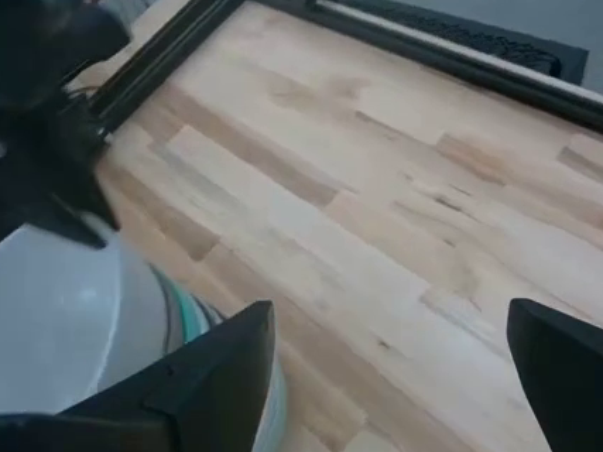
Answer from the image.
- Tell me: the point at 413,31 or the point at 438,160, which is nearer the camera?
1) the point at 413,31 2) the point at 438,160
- 2
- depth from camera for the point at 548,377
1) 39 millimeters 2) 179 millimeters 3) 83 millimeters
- 3
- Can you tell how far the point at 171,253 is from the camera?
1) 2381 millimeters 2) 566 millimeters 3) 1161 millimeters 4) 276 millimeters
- 2
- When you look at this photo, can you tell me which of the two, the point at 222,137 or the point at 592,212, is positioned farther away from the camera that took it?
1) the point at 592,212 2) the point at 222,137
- 2
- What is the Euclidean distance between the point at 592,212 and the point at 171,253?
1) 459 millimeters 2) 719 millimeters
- 1
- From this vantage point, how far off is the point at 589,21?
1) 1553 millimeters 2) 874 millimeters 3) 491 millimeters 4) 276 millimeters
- 1
